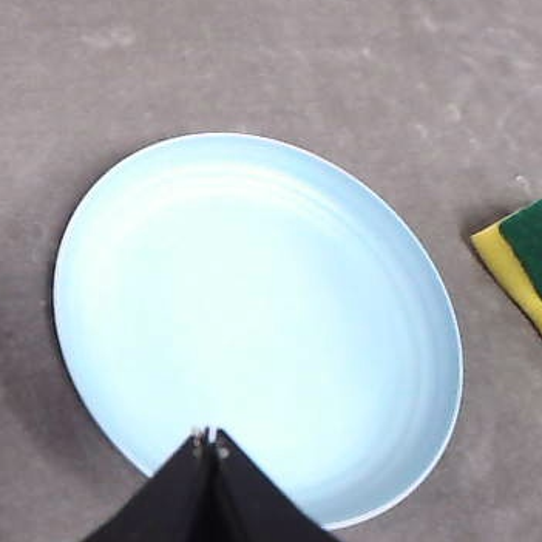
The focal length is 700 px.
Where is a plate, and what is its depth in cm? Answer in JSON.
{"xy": [244, 294], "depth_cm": 34.4}
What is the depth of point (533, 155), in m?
0.47
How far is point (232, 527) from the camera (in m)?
0.10
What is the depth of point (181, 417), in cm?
30.7
